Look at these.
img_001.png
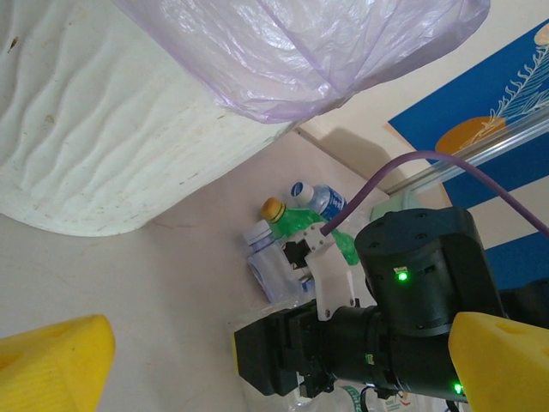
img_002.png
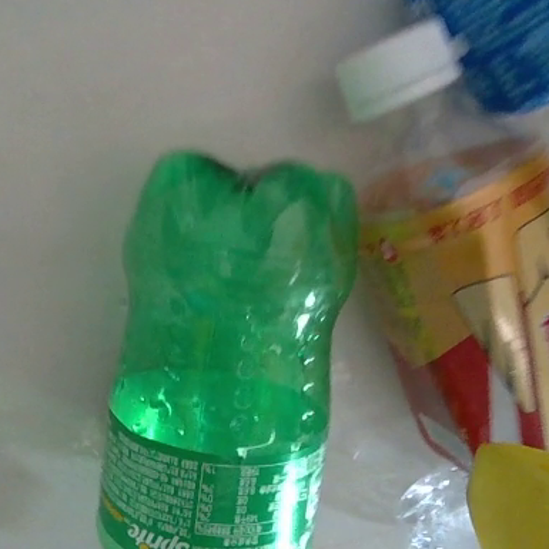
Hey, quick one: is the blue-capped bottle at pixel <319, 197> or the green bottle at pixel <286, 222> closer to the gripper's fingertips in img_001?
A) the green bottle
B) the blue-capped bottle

A

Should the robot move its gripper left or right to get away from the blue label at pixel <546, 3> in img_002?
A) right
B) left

B

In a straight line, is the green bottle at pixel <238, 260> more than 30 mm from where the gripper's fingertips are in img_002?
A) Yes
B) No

A

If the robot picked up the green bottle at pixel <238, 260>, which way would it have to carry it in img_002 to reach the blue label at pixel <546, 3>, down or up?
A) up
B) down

A

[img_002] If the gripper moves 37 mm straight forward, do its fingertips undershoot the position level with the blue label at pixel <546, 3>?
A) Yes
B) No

A

